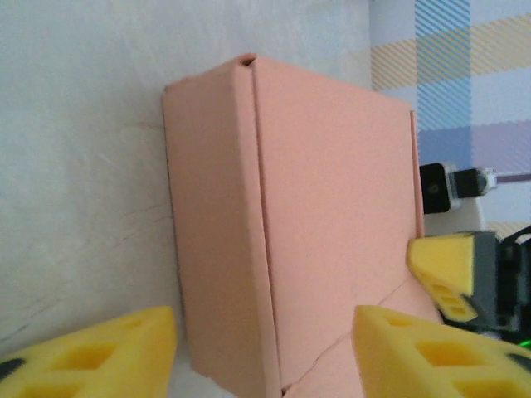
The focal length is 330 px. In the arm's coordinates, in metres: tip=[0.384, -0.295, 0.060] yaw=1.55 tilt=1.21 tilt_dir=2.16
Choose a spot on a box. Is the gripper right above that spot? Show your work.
Box: pixel (294, 165)
Spot straight below the gripper: (255, 322)
Error right in the image ≈ 0.012 m
Error up in the image ≈ 0.047 m
Image right, in the arm's axes = (cos(yaw), sin(yaw)) = (cos(1.55), sin(1.55)) = (0.021, 1.000)
Image up, in the arm's axes = (-sin(yaw), cos(yaw)) = (-1.000, 0.021)
Move = error right × image right + error up × image up = 0.012 × (0.021, 1.000) + 0.047 × (-1.000, 0.021) = (-0.047, 0.013) m
Goal = tip + move = (0.384, -0.295) + (-0.047, 0.013) = (0.337, -0.282) m
Length of the move = √((-0.047)² + 0.013²) = 0.049 m
Lined up (within 0.02 m)? 0.049 ≥ 0.02, so no
